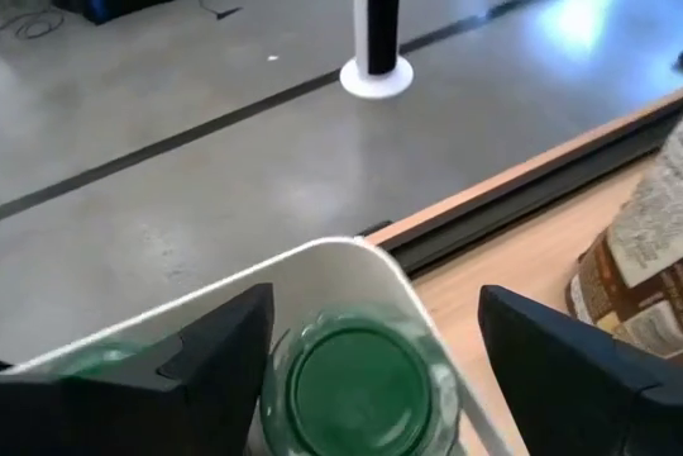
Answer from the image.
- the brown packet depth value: 16 centimeters.
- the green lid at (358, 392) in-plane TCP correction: Left by 0 centimeters, down by 1 centimeter.
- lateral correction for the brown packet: Right.
